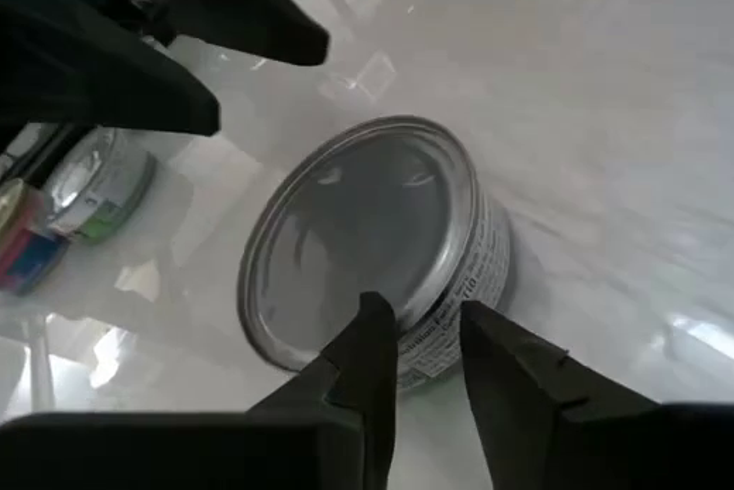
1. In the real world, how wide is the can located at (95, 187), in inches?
2.9in
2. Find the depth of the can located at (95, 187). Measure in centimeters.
29.9cm
